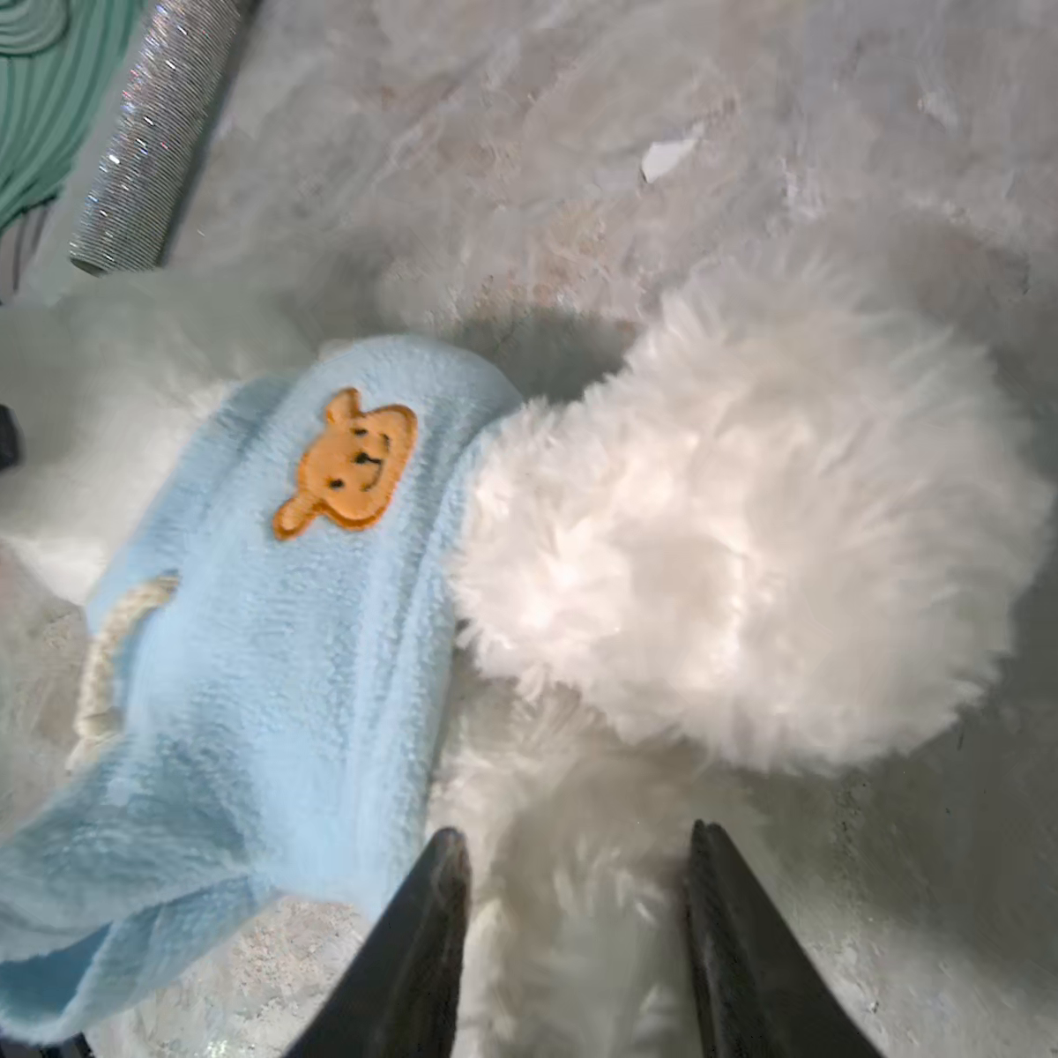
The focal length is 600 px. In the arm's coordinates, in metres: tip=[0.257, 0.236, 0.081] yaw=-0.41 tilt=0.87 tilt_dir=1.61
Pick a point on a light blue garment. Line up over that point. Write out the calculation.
Light blue garment: pixel (253, 791)
Where the gripper would land: (700, 800)
Offset right in the image ≈ -0.075 m
Offset up in the image ≈ 0.007 m
Image right, in the arm's axes = (cos(yaw), sin(yaw)) = (cos(-0.41), sin(-0.41)) = (0.917, -0.399)
Image up, in the arm's axes = (-sin(yaw), cos(yaw)) = (0.399, 0.917)
Move = offset right * image right + offset up * image up = -0.075 * (0.917, -0.399) + 0.007 * (0.399, 0.917) = (-0.066, 0.036) m
Goal = tip + move = (0.257, 0.236) + (-0.066, 0.036) = (0.191, 0.272) m
Length of the move = sqrt((-0.066)^2 + 0.036^2) = 0.075 m
Lined up to begin with (within 0.02 m)? 0.075 >= 0.02, so no
